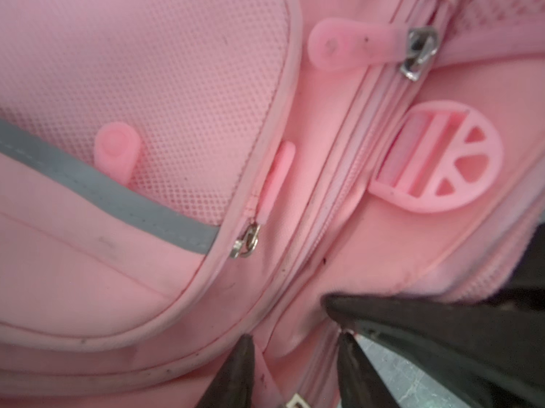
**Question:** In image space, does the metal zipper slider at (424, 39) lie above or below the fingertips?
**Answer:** Above.

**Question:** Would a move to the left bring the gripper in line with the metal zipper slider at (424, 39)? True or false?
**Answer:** False.

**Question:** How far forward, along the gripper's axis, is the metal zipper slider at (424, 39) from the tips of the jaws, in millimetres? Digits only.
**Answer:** 25

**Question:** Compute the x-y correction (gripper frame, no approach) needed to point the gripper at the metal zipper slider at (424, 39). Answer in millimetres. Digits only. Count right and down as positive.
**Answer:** 39, -97

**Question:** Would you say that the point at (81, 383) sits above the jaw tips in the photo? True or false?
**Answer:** False.

